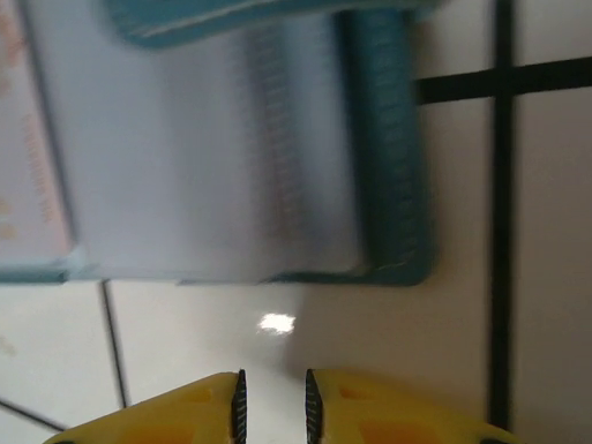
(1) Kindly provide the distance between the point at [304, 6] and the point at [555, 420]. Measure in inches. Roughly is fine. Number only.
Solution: 3
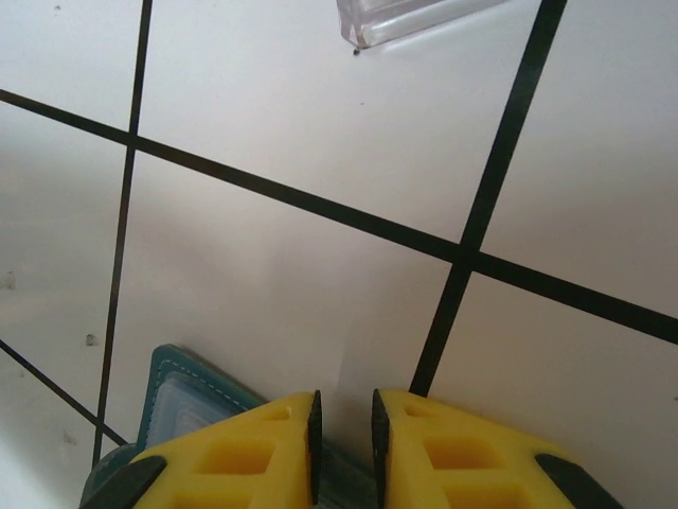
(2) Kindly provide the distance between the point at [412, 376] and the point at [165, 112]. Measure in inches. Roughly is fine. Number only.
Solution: 4
